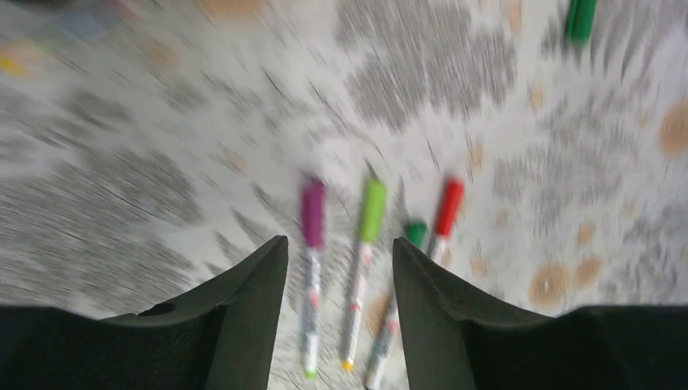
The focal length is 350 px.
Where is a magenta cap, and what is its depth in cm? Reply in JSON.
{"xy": [314, 191], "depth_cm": 21.6}
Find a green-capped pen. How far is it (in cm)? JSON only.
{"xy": [376, 194], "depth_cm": 22.4}
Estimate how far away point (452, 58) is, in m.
0.224
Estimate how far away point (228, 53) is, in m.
0.189
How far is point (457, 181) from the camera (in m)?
0.241
